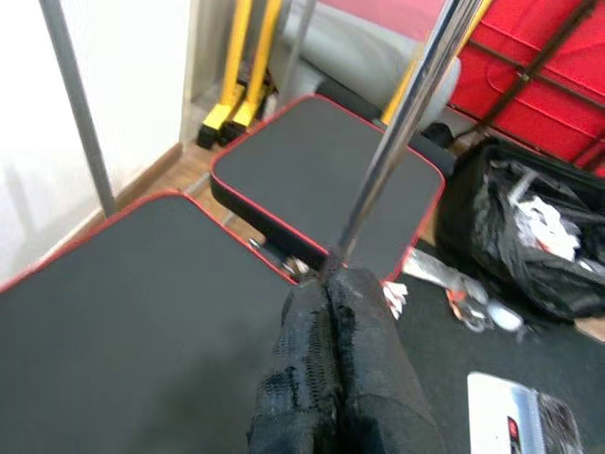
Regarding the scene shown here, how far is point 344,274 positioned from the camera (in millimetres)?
86

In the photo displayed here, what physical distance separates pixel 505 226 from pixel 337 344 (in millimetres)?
1017

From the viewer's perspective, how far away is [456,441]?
0.82 metres

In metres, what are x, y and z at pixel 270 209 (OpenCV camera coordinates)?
(-0.045, -0.017, 0.466)

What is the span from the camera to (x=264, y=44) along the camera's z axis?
116.9 centimetres

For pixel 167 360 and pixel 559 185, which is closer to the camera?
pixel 167 360

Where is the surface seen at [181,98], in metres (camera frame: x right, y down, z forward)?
(-0.333, -0.327, 1.004)

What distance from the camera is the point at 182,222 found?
1.318 ft

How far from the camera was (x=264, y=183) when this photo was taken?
490 millimetres

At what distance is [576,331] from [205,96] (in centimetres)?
142.2

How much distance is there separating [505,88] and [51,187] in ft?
4.46

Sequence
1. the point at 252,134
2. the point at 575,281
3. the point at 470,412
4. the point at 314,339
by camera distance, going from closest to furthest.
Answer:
1. the point at 314,339
2. the point at 252,134
3. the point at 470,412
4. the point at 575,281

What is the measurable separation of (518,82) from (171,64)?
108.4 cm

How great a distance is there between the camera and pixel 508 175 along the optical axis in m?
1.14

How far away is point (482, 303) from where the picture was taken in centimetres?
107.9

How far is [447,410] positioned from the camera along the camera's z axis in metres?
0.86

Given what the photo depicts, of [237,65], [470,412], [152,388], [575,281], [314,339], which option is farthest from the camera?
[237,65]

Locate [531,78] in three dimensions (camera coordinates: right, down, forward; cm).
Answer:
(73.2, -47.6, 125.6)

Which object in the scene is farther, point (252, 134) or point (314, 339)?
point (252, 134)

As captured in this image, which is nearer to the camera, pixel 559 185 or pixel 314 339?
pixel 314 339

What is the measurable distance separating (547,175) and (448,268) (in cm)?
41.3

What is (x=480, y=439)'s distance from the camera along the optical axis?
83.2cm

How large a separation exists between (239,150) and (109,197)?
10.38 inches
